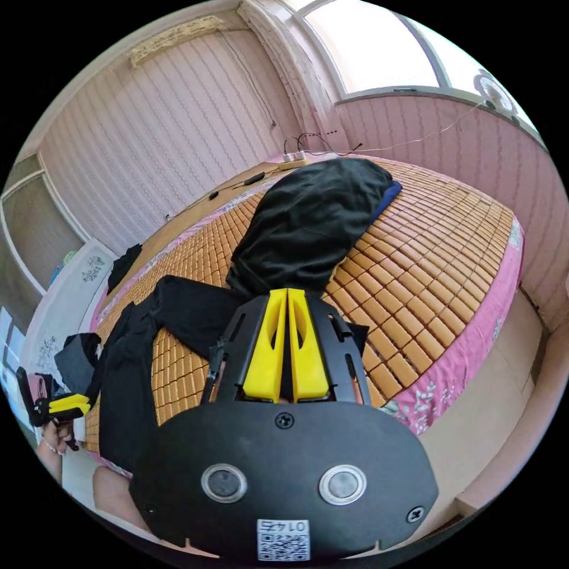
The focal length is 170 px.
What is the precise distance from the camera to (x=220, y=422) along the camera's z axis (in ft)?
0.14

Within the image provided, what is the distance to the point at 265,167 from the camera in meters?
1.07

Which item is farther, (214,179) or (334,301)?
(214,179)

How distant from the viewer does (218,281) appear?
0.36 metres

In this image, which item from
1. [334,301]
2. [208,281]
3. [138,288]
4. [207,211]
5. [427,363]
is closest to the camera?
[427,363]

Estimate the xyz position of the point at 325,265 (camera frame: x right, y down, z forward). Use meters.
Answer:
(0.059, -0.036, 0.234)

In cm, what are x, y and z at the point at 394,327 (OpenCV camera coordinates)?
(13.4, 4.5, 17.5)

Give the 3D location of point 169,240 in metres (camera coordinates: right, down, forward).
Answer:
(-0.688, -0.298, 0.825)

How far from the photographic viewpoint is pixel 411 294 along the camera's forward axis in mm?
186

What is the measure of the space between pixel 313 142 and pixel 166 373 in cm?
199.9

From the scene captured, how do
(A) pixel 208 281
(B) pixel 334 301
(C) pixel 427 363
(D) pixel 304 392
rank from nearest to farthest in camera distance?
(D) pixel 304 392, (C) pixel 427 363, (B) pixel 334 301, (A) pixel 208 281

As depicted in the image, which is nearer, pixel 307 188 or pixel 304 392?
pixel 304 392

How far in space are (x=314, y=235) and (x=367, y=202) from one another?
0.11 m

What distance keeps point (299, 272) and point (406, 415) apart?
223mm

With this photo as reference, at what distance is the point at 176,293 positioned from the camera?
377 millimetres

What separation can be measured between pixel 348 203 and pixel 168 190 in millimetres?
1731

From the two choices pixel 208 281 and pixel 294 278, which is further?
pixel 208 281

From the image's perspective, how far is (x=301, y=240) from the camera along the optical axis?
24.4 cm

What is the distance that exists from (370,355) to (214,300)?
0.936 feet

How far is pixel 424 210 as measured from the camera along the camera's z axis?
0.26 meters

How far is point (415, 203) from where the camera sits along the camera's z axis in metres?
0.28

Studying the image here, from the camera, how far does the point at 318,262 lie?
23.3 cm

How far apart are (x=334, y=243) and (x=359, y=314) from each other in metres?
0.11
